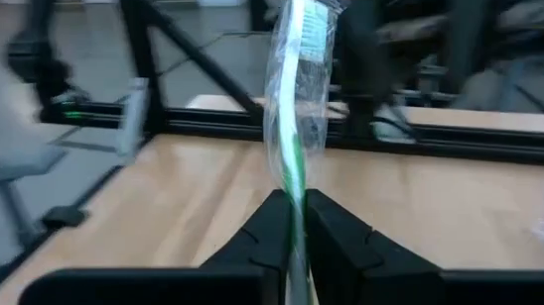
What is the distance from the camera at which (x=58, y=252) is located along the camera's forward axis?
14.08 inches

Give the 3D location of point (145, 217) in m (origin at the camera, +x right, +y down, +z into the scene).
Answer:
(-0.162, 0.083, 0.405)

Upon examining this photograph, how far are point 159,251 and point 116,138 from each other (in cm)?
29.4

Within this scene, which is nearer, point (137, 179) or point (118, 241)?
point (118, 241)

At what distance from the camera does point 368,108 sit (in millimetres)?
497

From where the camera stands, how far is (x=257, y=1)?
354.4 centimetres

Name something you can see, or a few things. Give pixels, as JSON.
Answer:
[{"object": "clear crinkly wrapper", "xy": [294, 116]}]

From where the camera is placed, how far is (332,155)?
0.513 m

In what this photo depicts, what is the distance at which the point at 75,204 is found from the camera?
0.422m

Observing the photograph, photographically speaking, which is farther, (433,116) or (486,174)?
(433,116)

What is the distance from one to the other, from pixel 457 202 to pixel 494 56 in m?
0.263

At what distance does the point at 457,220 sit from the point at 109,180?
1.554 ft

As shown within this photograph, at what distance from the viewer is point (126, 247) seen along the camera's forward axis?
1.192 ft

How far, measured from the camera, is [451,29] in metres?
0.175

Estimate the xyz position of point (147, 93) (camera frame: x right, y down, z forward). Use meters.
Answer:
(-0.216, -0.102, 0.545)

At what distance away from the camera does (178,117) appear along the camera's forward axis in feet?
1.994

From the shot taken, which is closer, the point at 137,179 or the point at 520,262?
the point at 520,262
